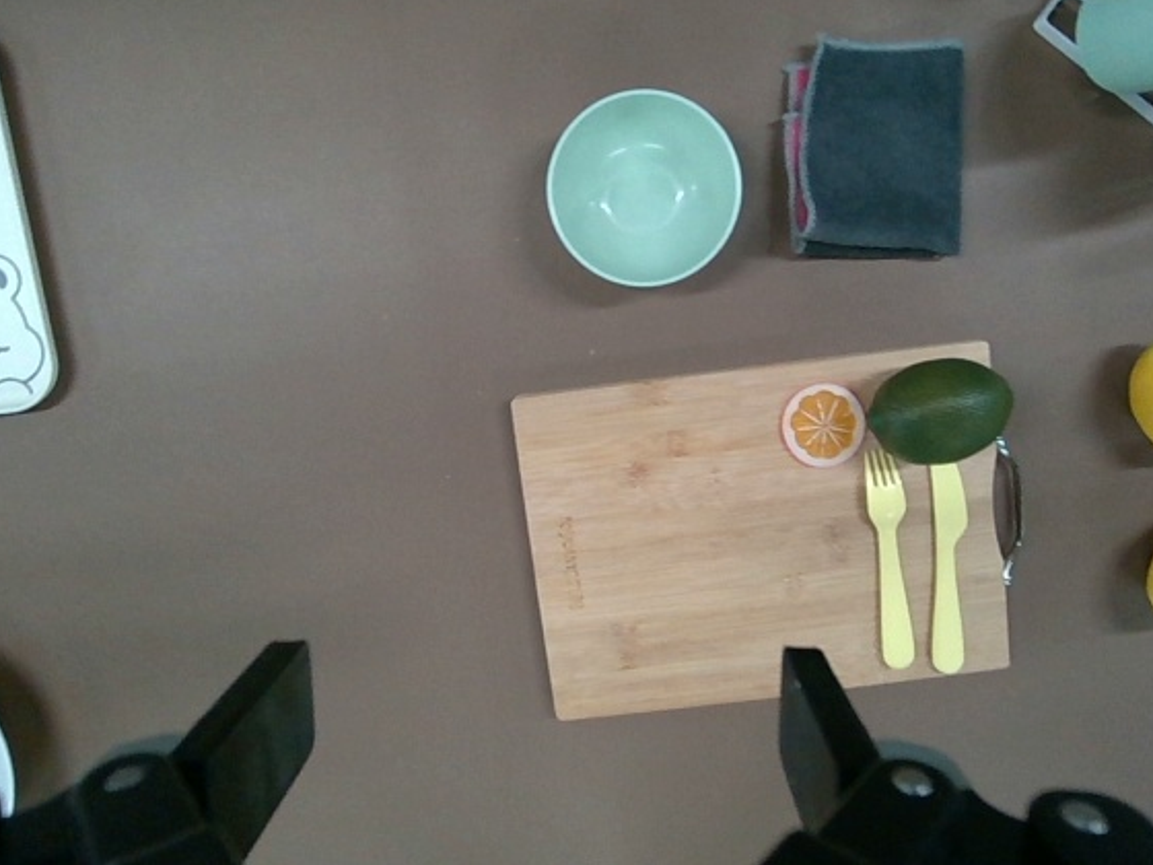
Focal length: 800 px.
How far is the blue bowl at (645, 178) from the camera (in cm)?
49.0
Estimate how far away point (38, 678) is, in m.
0.591
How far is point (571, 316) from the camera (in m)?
0.557
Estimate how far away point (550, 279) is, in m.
0.554
